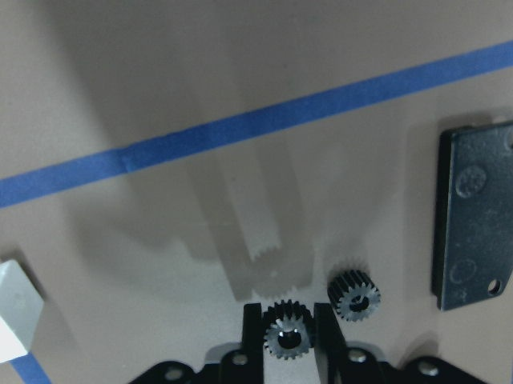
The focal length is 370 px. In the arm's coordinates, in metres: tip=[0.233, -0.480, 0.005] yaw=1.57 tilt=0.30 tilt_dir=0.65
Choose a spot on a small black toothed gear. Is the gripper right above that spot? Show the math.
Small black toothed gear: pixel (355, 298)
Where the gripper would land: (287, 326)
Gap right in the picture ≈ 0.034 m
Gap up in the picture ≈ 0.005 m
Picture right, in the arm's axes = (cos(yaw), sin(yaw)) = (cos(1.57), sin(1.57)) = (0.001, 1.000)
Picture up, in the arm's axes = (-sin(yaw), cos(yaw)) = (-1.000, 0.001)
Move = gap right × picture right + gap up × picture up = 0.034 × (0.001, 1.000) + 0.005 × (-1.000, 0.001) = (-0.005, 0.034) m
Target = tip + move = (0.233, -0.480) + (-0.005, 0.034) = (0.228, -0.446) m
Length of the move = √((-0.005)² + 0.034²) = 0.034 m
Lined up (within 0.02 m)? 0.034 ≥ 0.02, so no
